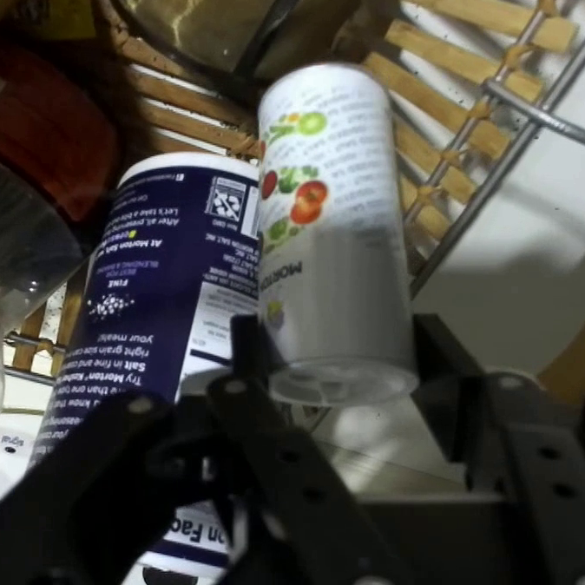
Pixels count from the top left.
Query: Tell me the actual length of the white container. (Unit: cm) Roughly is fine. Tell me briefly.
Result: Around 10 centimeters, longest side.
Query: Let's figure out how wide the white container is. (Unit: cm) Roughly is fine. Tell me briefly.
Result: Approximately 4 centimeters.
